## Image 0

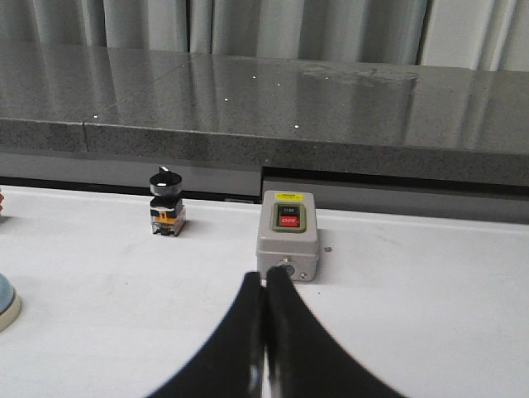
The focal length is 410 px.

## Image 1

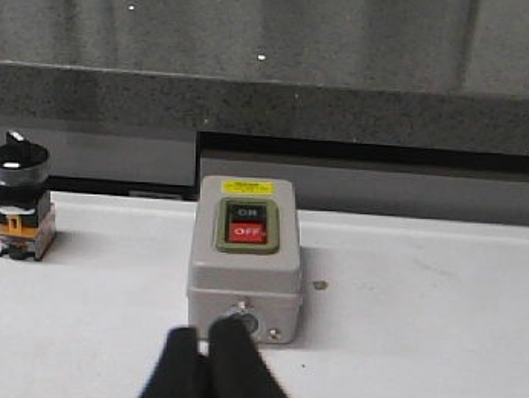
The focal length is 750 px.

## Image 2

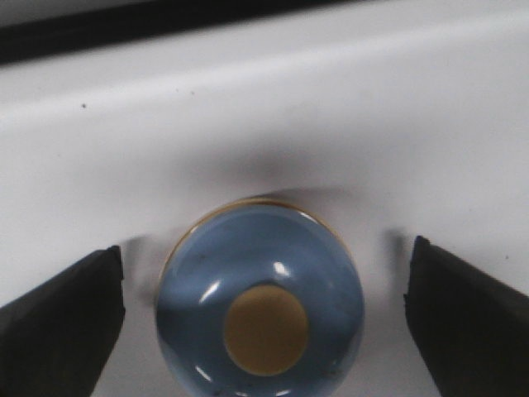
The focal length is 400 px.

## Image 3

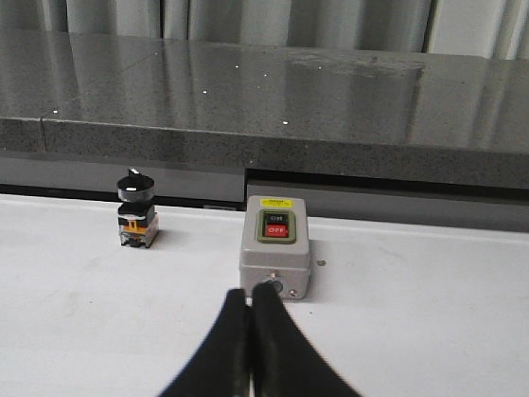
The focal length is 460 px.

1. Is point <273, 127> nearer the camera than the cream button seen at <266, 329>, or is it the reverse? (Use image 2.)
the cream button seen at <266, 329>
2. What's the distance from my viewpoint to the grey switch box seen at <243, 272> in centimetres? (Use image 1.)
~37.9 cm
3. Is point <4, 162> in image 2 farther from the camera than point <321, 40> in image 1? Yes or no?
no
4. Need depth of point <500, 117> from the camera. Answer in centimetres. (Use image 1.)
~49.4 cm
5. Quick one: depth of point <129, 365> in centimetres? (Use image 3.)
~32.9 cm
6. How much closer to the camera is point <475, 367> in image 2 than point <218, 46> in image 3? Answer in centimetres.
90.8 cm
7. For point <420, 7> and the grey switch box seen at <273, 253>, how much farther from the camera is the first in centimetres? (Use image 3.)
~64.7 cm
